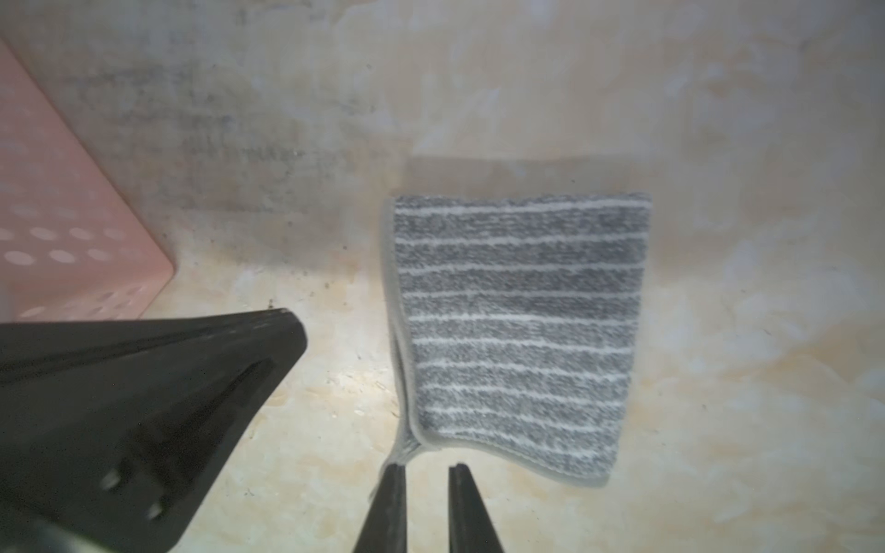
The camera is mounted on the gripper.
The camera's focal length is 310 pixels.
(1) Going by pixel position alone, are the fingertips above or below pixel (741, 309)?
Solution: Below.
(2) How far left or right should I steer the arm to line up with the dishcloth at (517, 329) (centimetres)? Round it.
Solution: Right: 4 cm.
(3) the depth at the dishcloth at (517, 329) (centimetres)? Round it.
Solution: About 16 cm.
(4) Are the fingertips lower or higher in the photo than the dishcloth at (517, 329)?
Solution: Lower.
